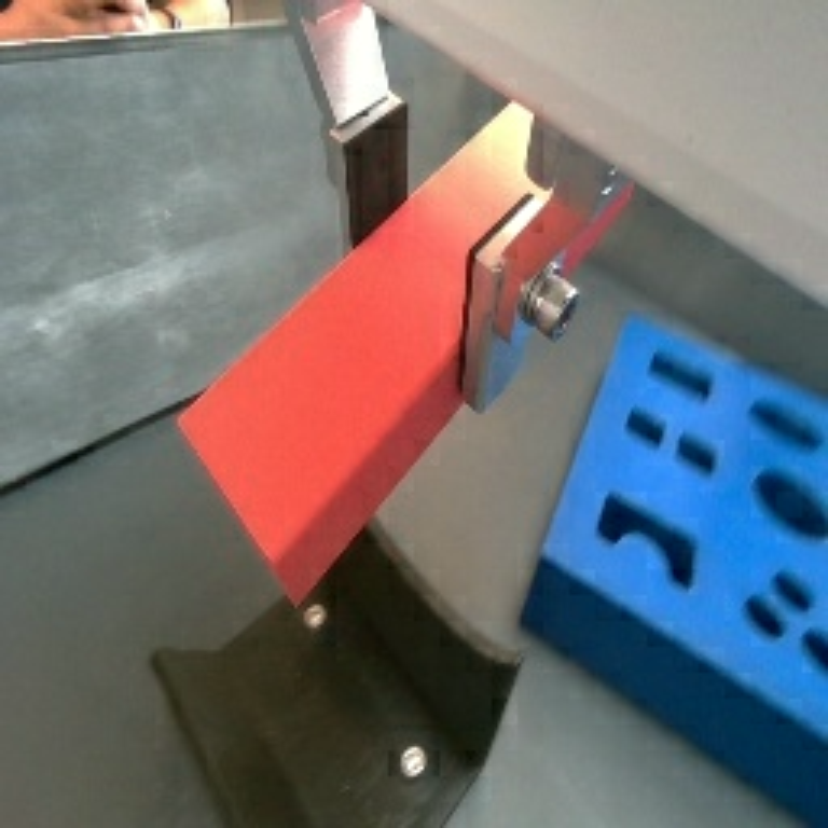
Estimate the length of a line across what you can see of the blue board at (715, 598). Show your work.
Physical size ≈ 23.4 cm
Edge pixels: (670, 724), (792, 386)
Apparent size = √((792 - 670)² + (724 - 386)²) = 359 px
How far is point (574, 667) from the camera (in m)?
0.280
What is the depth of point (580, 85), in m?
0.072
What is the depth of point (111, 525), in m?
0.304
